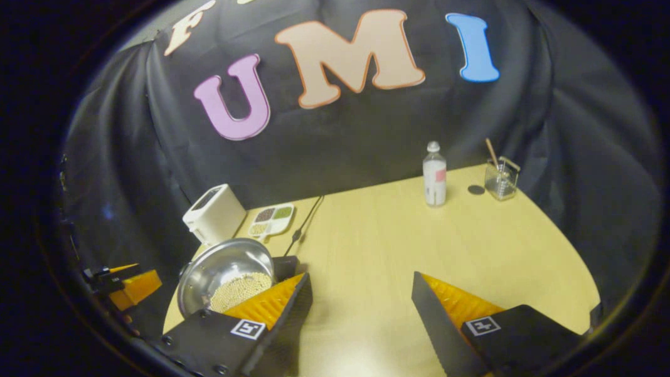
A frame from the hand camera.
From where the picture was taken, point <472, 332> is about 0.050 meters away.
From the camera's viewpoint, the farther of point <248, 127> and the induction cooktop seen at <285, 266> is point <248, 127>.
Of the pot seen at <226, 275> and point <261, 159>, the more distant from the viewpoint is point <261, 159>.
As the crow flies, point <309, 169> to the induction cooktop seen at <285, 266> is 0.368 meters.
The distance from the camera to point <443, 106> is 0.491 meters.
